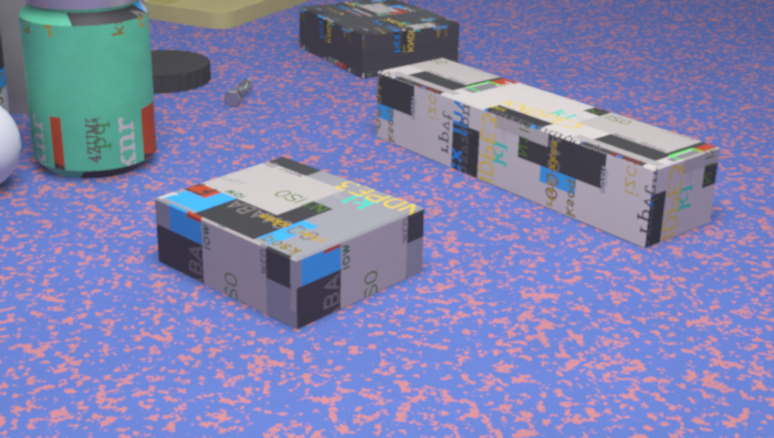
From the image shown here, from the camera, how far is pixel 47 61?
53.8 centimetres

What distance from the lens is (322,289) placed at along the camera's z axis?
0.432 m

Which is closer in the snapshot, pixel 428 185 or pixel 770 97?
pixel 428 185

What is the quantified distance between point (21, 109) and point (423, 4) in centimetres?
37.7

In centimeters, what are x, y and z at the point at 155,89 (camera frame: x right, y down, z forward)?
(-13.7, -7.7, 69.1)

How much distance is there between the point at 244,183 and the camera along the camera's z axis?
1.584 feet

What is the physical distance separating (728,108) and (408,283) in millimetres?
309

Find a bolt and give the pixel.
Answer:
[237, 94]

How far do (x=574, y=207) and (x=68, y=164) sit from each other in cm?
23.9

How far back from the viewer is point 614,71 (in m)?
0.756

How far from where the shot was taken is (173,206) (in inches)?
18.12

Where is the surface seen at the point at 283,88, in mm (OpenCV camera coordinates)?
(-63, -79, 707)

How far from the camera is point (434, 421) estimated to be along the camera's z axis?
375 mm

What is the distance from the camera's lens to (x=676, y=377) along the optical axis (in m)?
0.403

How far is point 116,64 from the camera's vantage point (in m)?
0.543

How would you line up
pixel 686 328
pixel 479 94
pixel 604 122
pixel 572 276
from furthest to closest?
pixel 479 94, pixel 604 122, pixel 572 276, pixel 686 328

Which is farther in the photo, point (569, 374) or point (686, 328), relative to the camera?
point (686, 328)

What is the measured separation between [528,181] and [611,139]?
0.046 meters
